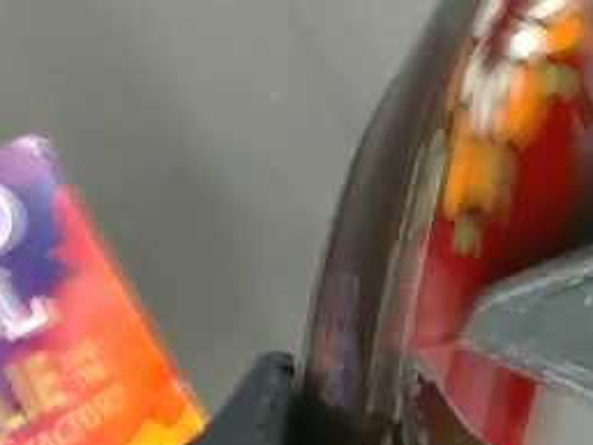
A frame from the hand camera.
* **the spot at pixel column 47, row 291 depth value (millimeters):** 300
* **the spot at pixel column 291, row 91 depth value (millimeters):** 420
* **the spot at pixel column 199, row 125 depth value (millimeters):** 384
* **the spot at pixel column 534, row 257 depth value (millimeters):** 218
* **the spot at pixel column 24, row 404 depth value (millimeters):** 287
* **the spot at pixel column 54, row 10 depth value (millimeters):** 361
